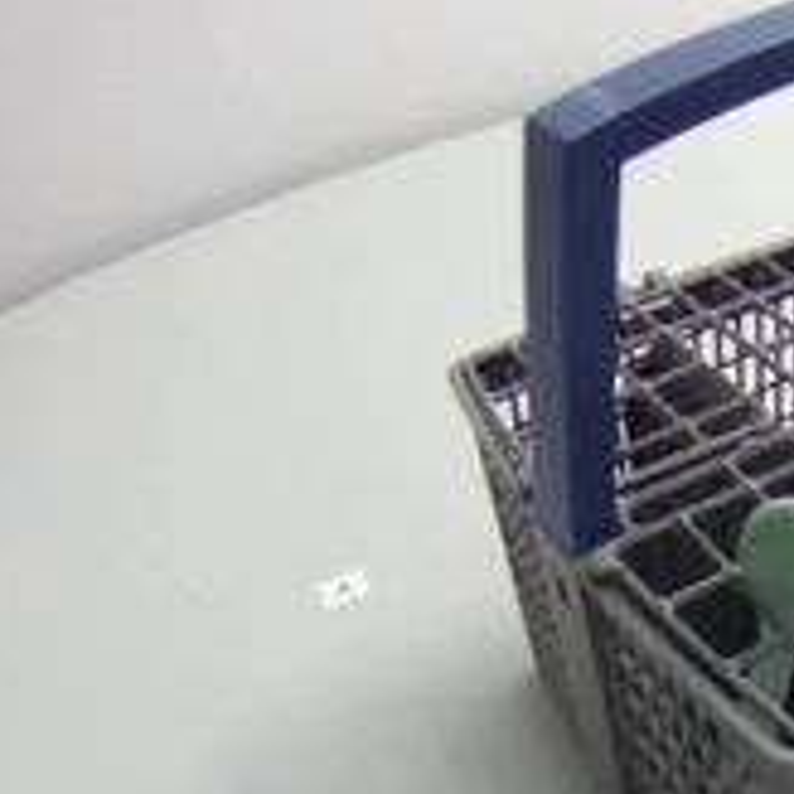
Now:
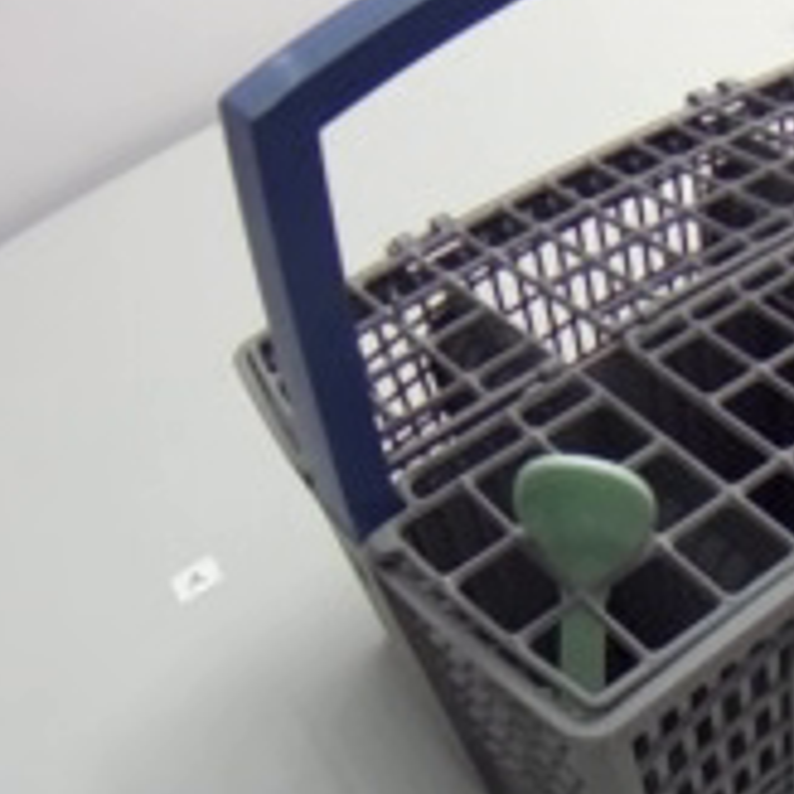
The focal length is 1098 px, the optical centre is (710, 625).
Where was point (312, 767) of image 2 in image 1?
[444, 784]
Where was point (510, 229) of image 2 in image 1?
[722, 295]
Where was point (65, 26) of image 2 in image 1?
[257, 37]
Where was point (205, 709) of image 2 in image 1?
[341, 711]
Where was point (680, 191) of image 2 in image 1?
out of view
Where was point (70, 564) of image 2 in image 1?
[214, 553]
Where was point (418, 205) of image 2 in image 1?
hidden
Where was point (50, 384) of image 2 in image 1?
[207, 380]
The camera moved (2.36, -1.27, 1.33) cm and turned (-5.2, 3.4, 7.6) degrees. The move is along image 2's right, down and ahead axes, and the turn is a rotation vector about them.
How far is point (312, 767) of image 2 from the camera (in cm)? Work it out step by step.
Match in image 1: (444, 784)
Lens distortion: too large to triangulate
Depth by eye ≈ 31.2 cm
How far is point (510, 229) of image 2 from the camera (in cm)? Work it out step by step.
Match in image 1: (722, 295)
Lens distortion: too large to triangulate
Depth by eye ≈ 27.0 cm
